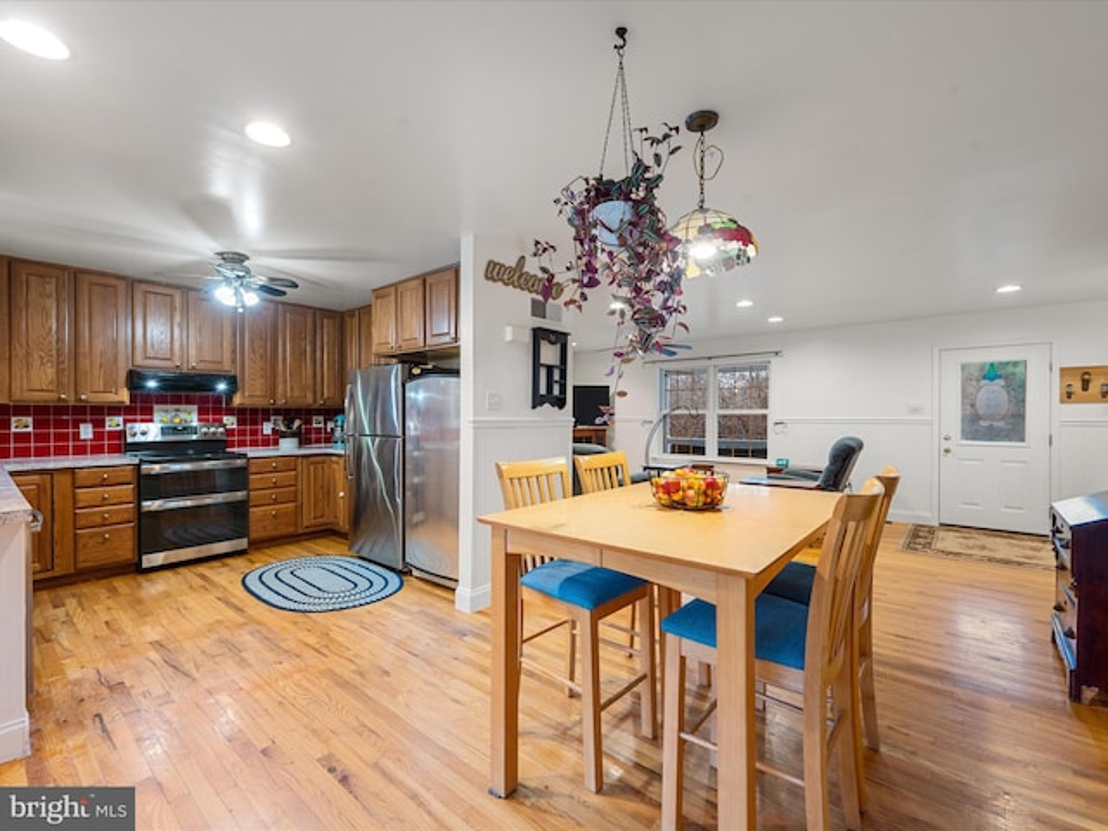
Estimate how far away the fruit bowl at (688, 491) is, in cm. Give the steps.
Edge pixels: (650, 486), (727, 486)
Physical size: about 28.2 cm
Apparent size = 727 - 650 = 77 px
Focal length: about 520 px
Depth = focal length * physical size / apparent size = 520 * 28.2 / 77 = 190.4 cm
